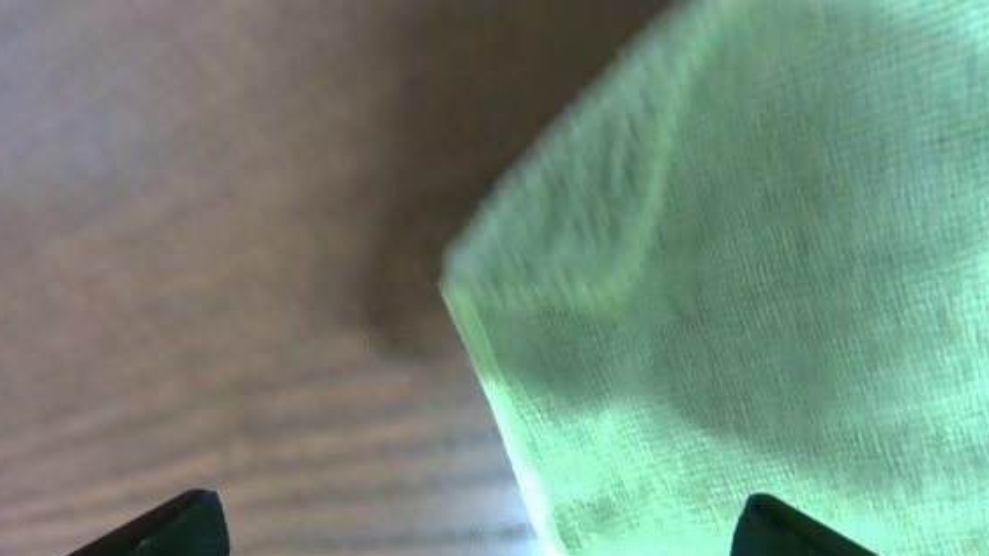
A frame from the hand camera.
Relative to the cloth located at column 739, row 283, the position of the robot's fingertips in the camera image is lower.
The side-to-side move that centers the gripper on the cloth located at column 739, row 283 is 5 cm right.
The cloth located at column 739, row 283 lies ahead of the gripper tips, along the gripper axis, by 3 cm.
